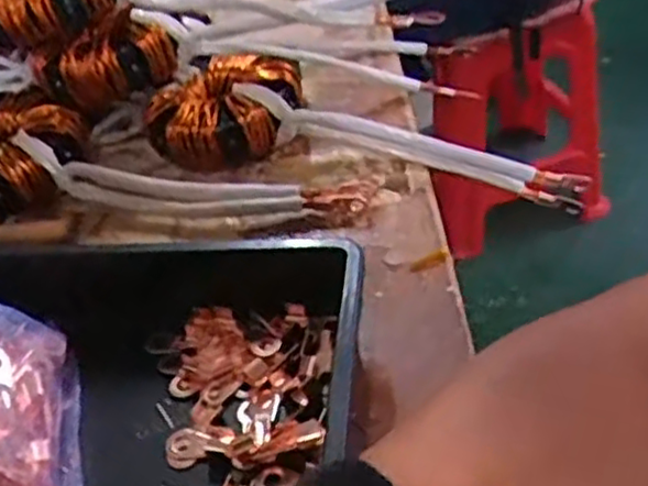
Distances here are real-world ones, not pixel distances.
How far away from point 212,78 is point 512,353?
48.3 cm

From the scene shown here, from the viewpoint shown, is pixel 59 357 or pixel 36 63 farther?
pixel 36 63

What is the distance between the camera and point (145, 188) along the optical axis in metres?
0.601

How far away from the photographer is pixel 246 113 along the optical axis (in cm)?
61.3

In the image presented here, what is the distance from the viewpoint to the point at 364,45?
746 mm

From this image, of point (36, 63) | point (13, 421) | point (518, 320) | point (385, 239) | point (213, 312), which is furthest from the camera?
point (518, 320)

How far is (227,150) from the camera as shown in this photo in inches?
24.27

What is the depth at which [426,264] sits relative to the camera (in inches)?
20.68

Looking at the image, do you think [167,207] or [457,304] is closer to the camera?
[457,304]

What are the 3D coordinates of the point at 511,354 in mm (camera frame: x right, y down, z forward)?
(69, 41, 277)

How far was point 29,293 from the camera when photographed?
51.4 cm

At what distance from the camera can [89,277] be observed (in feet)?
1.655

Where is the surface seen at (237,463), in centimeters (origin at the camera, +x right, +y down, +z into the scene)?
(-4.9, 12.4, 41.9)

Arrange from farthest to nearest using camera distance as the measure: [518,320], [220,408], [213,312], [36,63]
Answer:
[518,320]
[36,63]
[213,312]
[220,408]

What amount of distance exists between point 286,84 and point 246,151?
0.070 meters

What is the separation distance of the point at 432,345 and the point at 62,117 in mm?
386

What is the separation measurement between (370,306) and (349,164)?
167mm

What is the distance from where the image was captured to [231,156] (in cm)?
62.1

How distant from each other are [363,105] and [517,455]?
533 millimetres

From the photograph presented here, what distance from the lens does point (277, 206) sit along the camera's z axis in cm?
58.1

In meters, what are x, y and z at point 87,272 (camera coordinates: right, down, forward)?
(-0.159, 0.020, 0.502)

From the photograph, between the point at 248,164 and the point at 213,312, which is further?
the point at 248,164
